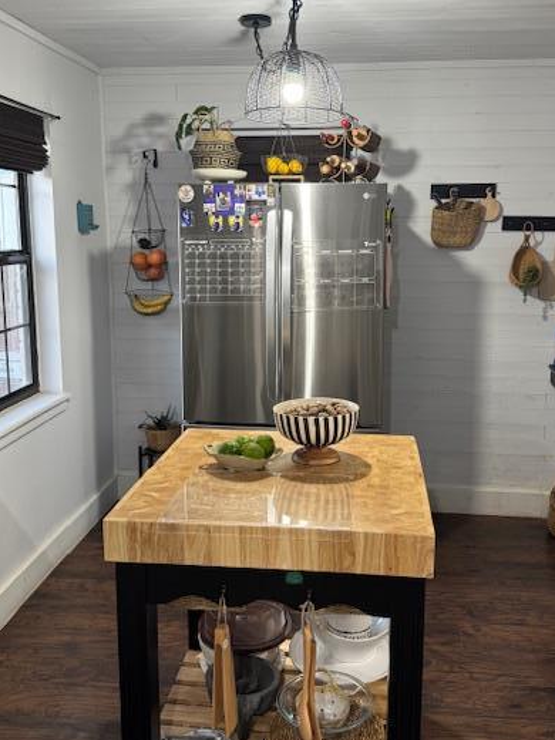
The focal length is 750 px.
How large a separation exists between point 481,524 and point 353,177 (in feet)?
6.80

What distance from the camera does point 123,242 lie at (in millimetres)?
4368

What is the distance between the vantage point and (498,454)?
433 centimetres

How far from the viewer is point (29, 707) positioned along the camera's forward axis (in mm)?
2682

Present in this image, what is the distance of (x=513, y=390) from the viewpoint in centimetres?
423

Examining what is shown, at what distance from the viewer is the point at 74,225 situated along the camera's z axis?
388cm

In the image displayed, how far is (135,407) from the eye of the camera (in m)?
4.55

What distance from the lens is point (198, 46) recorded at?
143 inches

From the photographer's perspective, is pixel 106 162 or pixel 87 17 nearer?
pixel 87 17

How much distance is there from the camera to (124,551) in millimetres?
1748

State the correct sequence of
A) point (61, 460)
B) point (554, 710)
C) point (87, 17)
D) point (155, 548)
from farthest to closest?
point (61, 460) > point (87, 17) > point (554, 710) > point (155, 548)

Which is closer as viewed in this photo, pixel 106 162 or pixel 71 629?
pixel 71 629

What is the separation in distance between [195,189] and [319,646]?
7.08 feet

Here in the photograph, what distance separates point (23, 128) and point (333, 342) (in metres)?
1.71

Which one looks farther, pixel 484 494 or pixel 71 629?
pixel 484 494

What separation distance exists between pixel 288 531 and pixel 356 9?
2267mm

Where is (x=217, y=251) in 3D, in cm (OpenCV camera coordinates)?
(-29, -58, 361)

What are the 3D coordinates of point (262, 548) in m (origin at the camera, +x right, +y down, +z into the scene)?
(-0.03, 0.40, 1.69)

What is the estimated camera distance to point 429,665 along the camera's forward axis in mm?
2927

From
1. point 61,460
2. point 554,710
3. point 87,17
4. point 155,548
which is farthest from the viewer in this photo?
point 61,460

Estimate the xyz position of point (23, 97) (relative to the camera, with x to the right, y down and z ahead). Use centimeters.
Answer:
(-114, -122, 332)

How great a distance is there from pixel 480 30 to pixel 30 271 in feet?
7.82

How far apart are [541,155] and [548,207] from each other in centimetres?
28
